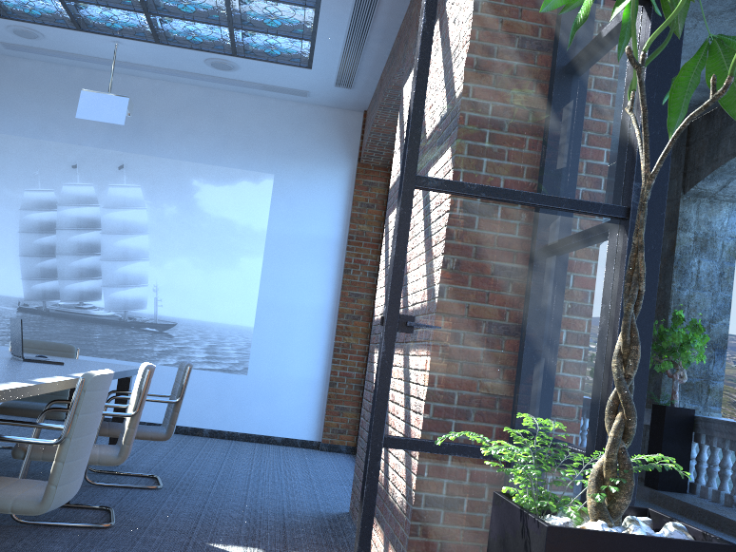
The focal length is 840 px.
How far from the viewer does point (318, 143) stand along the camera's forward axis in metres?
9.98

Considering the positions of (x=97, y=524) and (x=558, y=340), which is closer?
(x=558, y=340)

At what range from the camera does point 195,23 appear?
26.1ft

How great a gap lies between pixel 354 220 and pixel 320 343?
4.85 feet

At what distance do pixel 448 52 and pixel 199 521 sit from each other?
11.4 feet

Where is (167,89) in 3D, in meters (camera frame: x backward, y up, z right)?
(-9.83, 2.15, -2.31)

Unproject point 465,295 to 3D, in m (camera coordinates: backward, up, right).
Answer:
(-2.71, -0.06, 0.31)

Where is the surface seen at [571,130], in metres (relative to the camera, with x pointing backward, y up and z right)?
(-2.79, 0.48, 0.67)

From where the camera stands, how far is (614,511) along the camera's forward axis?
4.82 ft

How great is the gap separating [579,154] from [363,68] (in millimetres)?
6058

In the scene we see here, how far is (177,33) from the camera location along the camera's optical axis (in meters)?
8.30

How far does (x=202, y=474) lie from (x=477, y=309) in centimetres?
477

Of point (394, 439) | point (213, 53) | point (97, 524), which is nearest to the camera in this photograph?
point (394, 439)

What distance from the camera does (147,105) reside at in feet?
32.1

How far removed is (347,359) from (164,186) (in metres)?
2.89

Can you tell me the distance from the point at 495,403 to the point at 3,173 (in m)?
8.35

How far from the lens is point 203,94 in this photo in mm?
9872

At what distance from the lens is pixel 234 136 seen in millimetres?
9873

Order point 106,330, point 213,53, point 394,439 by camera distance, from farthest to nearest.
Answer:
point 106,330 → point 213,53 → point 394,439

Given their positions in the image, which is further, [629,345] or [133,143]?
[133,143]

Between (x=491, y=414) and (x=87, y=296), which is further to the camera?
(x=87, y=296)

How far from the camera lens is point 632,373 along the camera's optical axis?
4.92 feet

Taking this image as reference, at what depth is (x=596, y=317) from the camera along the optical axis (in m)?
2.75
